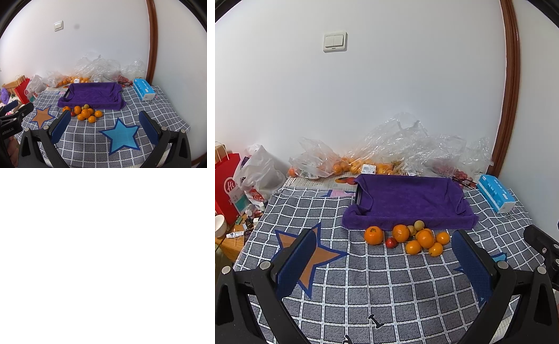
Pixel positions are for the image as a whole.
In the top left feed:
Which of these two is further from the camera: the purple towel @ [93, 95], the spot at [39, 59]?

spot at [39, 59]

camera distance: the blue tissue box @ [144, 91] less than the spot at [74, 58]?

yes

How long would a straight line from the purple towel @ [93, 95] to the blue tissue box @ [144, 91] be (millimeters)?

300

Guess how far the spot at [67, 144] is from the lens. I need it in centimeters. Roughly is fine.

23

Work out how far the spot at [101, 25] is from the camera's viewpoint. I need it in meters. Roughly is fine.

0.47

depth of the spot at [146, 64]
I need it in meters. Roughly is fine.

0.65

